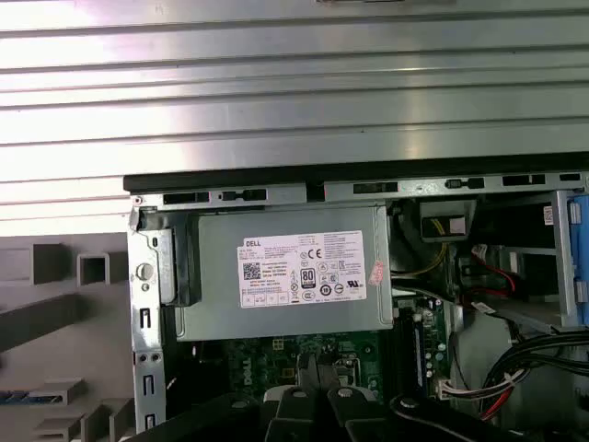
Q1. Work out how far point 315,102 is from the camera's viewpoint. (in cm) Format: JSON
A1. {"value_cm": 38.3}

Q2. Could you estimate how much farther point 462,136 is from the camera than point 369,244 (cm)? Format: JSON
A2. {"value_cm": 16.1}

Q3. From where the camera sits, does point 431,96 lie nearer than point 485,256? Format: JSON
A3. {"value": false}

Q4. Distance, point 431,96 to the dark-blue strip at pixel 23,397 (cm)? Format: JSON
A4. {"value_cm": 50.9}

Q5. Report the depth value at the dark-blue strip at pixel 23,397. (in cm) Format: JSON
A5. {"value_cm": 34.8}

